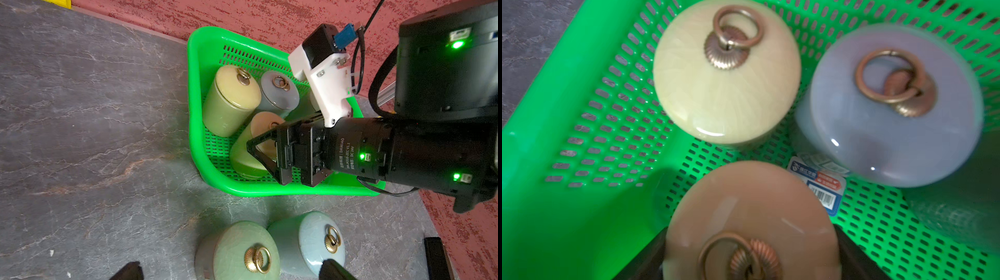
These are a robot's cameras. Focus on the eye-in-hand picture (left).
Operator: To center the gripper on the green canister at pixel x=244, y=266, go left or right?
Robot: Right
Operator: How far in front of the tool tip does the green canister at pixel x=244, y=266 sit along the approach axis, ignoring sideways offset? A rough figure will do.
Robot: 6 cm
